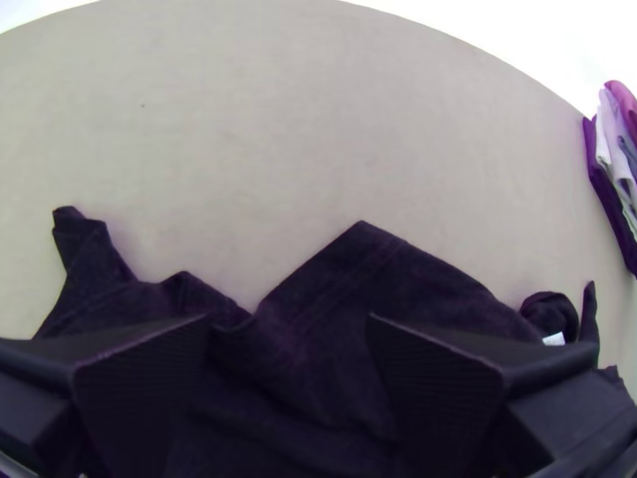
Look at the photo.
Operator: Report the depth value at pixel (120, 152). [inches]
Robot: 5
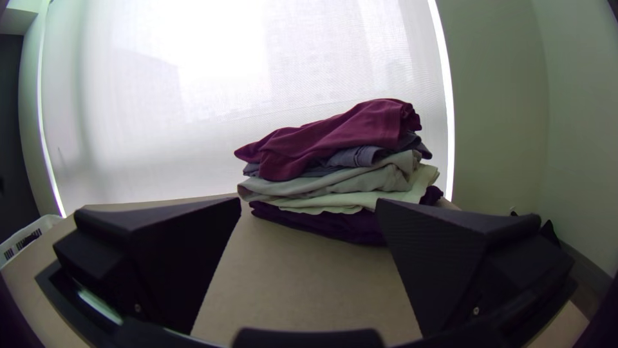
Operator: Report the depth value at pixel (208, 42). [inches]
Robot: 21
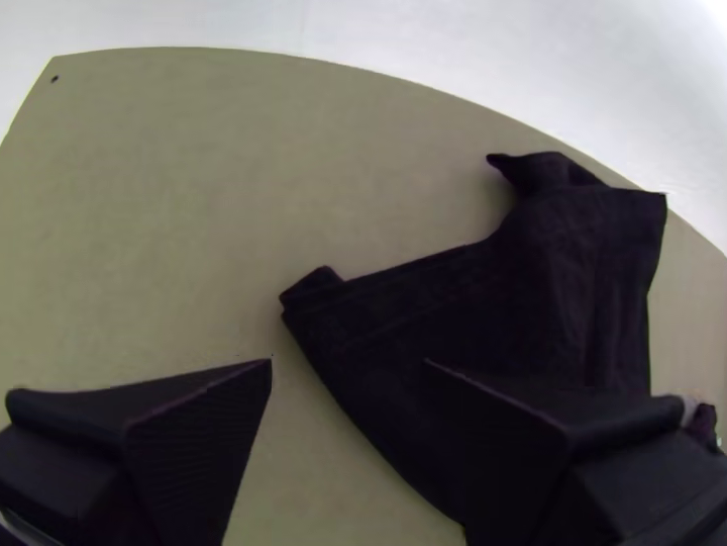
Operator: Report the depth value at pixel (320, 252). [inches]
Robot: 6
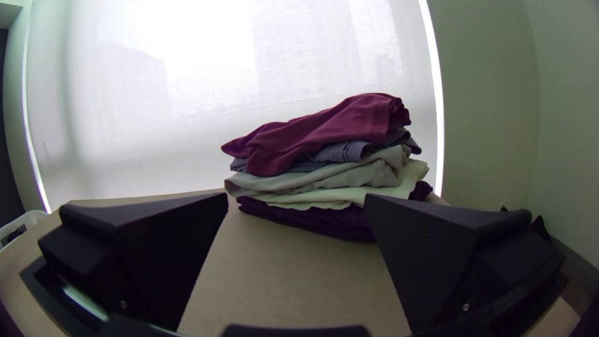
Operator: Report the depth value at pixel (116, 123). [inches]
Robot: 22
